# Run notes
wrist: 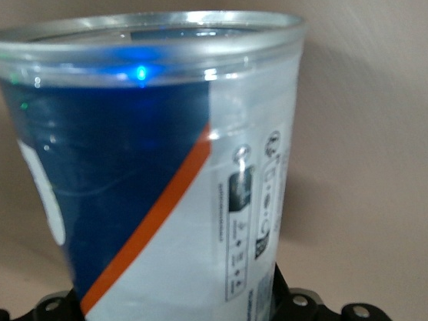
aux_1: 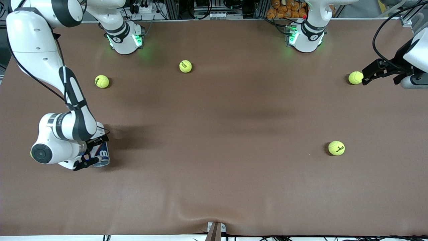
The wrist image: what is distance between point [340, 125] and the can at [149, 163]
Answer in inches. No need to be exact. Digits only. 4
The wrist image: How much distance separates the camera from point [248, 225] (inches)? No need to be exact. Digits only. 4
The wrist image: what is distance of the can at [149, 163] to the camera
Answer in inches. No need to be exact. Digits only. 3
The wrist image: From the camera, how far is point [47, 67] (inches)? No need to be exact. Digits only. 3
